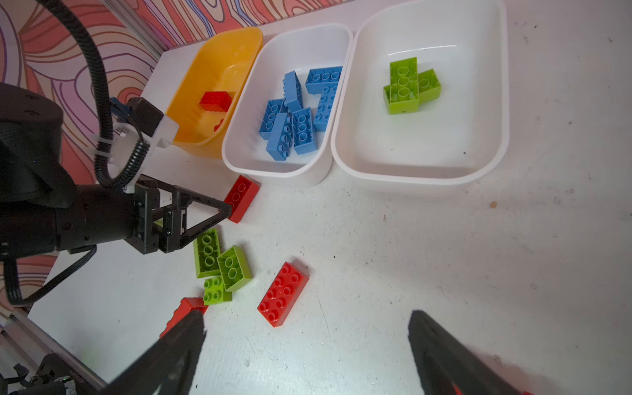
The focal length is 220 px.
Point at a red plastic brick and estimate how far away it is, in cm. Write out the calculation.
Position in the image: (288, 284)
Opposite edges: (269, 287), (294, 302)
Size in pixels = √((294 - 269)² + (302 - 287)²) = 29 px
True size ≈ 3.5 cm
Distance = focal length · true size / size in pixels = 220 · 3.5 / 29 = 26.6 cm
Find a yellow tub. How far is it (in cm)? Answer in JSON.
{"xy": [220, 67], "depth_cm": 49.3}
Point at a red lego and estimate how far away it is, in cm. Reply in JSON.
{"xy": [189, 303], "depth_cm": 29.7}
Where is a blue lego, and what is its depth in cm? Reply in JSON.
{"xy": [279, 143], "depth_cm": 33.3}
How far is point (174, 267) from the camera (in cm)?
36.7
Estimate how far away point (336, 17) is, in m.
0.441
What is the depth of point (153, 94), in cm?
60.6
